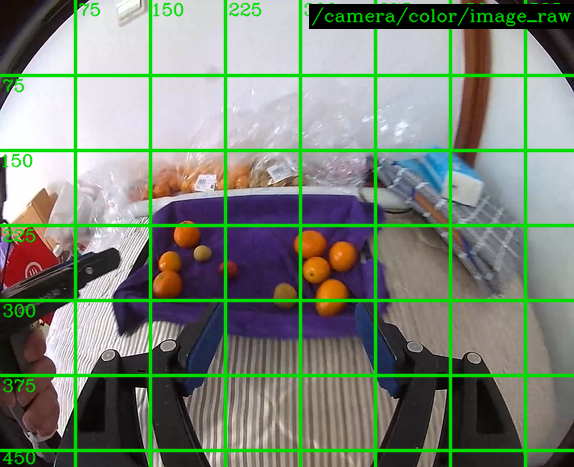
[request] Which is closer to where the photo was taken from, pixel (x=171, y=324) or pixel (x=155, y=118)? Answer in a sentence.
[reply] Comparing pixel (x=171, y=324) with pixel (x=155, y=118), the nearer to the camera is pixel (x=171, y=324).
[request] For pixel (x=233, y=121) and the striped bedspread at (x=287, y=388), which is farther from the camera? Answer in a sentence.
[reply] Between the striped bedspread at (x=287, y=388) and pixel (x=233, y=121), the one that lies farther from the camera is pixel (x=233, y=121).
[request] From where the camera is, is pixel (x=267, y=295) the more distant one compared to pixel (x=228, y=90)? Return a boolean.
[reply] false
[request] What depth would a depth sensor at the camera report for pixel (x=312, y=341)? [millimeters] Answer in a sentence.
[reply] In this image, the depth of pixel (x=312, y=341) is roughly 222 millimeters.
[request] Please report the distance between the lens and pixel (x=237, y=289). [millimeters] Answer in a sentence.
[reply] In camera coordinates, pixel (x=237, y=289) has a depth of 268 millimeters.
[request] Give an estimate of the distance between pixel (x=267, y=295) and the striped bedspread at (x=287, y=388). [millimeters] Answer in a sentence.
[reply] The real-world distance between pixel (x=267, y=295) and the striped bedspread at (x=287, y=388) is approximately 113 millimeters.
